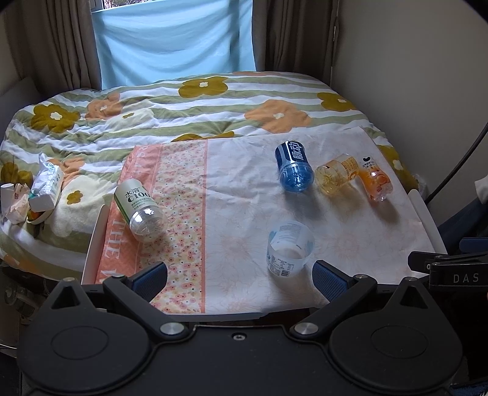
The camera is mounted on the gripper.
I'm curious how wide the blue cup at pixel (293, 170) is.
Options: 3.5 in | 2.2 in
2.2 in
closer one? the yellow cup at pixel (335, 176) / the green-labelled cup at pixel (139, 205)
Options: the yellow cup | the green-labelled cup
the green-labelled cup
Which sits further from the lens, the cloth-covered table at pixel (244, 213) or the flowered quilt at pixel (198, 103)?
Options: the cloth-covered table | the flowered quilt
the flowered quilt
